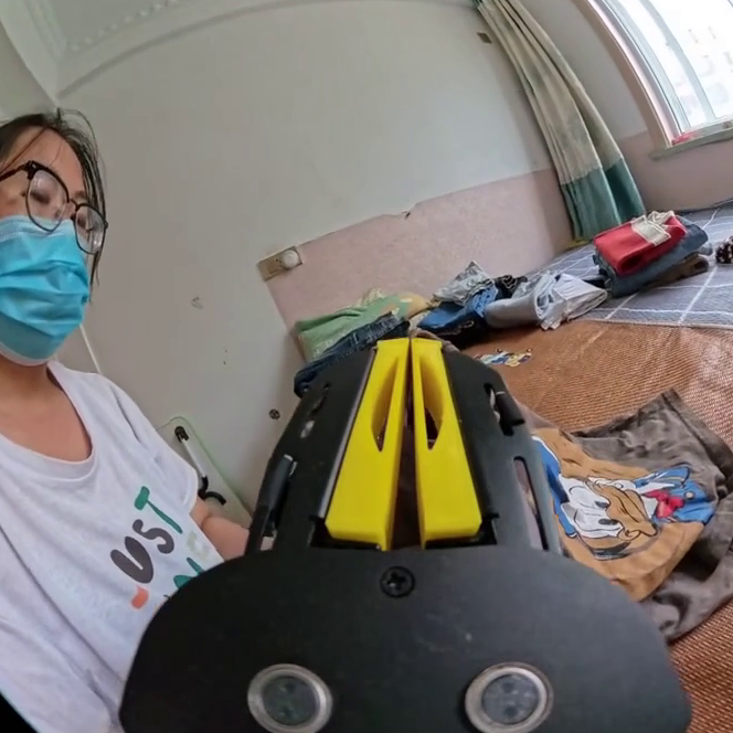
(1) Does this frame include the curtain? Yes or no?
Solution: Yes
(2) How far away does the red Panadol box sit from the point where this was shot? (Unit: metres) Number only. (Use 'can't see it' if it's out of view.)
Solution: can't see it
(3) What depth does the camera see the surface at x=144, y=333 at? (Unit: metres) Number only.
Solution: 1.69
